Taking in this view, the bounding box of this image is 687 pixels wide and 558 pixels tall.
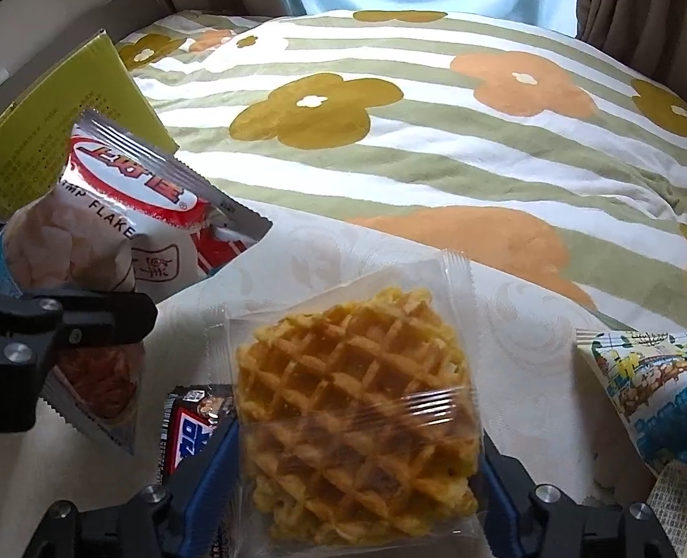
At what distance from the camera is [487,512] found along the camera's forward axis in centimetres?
7.3

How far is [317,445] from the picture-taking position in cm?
9.2

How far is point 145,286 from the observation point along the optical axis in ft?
0.38

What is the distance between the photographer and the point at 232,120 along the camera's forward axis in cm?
60.9

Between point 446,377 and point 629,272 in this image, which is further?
point 629,272

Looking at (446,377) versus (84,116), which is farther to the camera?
(84,116)

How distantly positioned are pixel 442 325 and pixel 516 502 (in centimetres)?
5.7

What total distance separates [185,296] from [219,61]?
0.95 m

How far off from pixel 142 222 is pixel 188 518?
92mm

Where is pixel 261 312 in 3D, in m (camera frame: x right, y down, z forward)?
(-0.036, 0.014, 0.151)

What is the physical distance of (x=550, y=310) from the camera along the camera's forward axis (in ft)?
0.44

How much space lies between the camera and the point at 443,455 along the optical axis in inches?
3.29

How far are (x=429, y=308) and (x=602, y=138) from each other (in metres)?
0.59

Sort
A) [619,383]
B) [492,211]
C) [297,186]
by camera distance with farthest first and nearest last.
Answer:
[297,186] → [492,211] → [619,383]

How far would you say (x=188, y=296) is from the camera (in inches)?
6.76

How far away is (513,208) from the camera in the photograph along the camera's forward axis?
35.5cm

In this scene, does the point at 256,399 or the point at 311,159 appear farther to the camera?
the point at 311,159

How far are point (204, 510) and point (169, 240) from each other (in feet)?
0.29

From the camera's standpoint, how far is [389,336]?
0.334ft

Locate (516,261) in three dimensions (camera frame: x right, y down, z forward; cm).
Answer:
(15.7, -2.0, 29.2)

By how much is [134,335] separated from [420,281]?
11.7cm

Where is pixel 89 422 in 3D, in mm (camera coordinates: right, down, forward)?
(-98, 50, 100)

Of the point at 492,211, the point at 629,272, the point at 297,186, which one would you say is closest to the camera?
the point at 629,272
